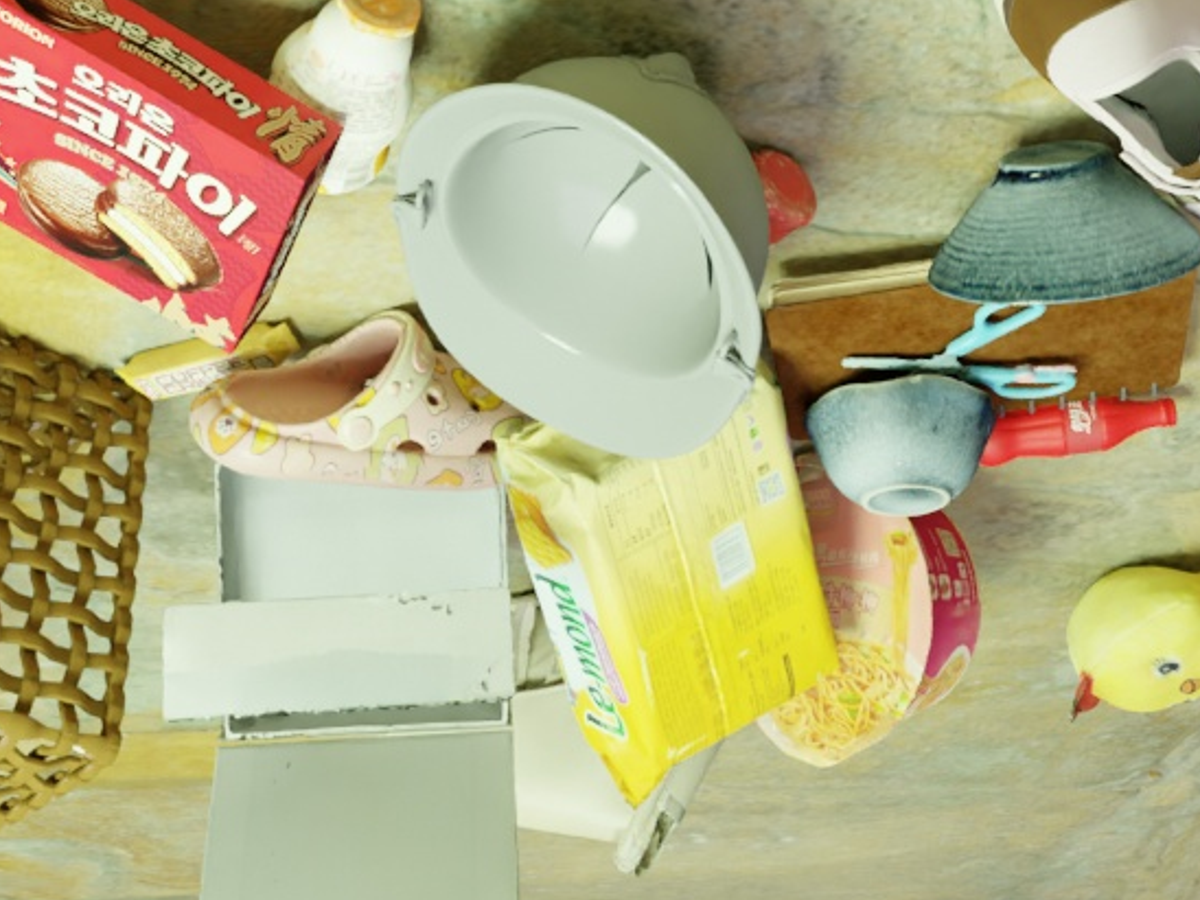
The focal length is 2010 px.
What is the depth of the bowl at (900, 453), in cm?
111.3
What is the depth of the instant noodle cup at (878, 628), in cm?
121.9
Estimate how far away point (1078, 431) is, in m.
1.167
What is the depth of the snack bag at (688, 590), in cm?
109.4
